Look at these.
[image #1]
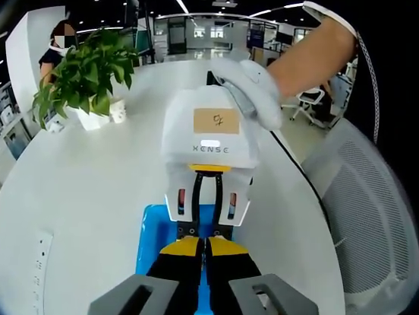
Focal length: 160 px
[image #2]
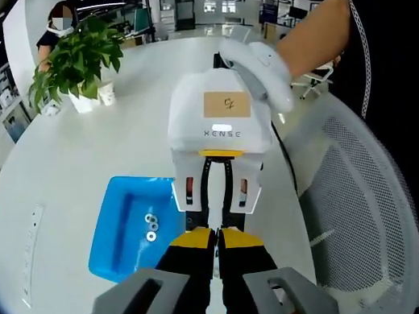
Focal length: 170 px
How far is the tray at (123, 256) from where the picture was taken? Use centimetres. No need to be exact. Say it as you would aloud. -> twenty-one centimetres
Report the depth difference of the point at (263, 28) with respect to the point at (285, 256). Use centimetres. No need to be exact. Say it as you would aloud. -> three hundred sixty-three centimetres
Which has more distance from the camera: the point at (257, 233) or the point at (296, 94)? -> the point at (296, 94)
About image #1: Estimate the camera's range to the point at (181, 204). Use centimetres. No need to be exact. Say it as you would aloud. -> fifteen centimetres
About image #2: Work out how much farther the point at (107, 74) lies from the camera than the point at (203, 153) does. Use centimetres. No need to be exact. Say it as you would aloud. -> sixty-seven centimetres
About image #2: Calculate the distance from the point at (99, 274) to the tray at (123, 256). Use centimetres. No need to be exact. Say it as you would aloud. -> six centimetres
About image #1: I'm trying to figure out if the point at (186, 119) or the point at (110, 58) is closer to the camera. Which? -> the point at (186, 119)
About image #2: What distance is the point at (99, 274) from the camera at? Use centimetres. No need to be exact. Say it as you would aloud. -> fifteen centimetres
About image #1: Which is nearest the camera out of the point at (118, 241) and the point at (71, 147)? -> the point at (118, 241)
